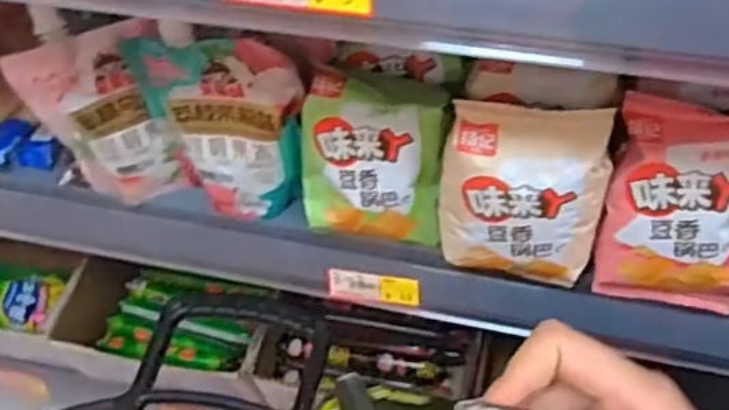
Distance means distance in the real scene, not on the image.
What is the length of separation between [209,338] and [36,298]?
0.681 ft

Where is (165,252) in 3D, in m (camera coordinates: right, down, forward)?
(-0.156, 0.037, 0.621)

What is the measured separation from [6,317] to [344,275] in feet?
1.60

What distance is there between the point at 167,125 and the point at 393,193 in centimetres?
17.4

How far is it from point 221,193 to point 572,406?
34.9cm

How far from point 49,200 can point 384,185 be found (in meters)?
0.30

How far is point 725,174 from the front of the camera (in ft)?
1.40

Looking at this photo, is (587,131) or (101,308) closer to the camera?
(587,131)

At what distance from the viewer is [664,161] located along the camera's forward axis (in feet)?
1.43

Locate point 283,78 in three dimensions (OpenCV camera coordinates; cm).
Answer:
(-5.1, -8.0, 49.4)

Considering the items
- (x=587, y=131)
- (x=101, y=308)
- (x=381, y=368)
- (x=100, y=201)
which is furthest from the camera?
(x=101, y=308)

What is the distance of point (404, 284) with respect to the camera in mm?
552

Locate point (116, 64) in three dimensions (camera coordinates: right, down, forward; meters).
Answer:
(-0.163, -0.092, 0.521)

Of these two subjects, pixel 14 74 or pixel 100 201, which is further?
pixel 100 201

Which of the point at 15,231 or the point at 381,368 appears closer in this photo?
the point at 15,231

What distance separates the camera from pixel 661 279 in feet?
1.55

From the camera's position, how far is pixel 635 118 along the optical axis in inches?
17.59

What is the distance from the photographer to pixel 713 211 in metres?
0.43

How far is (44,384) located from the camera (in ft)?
2.88

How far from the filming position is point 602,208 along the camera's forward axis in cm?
46.5

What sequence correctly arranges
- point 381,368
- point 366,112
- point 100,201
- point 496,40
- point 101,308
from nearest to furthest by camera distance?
point 496,40 → point 366,112 → point 100,201 → point 381,368 → point 101,308

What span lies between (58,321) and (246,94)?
0.42 metres

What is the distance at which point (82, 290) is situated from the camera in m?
0.83
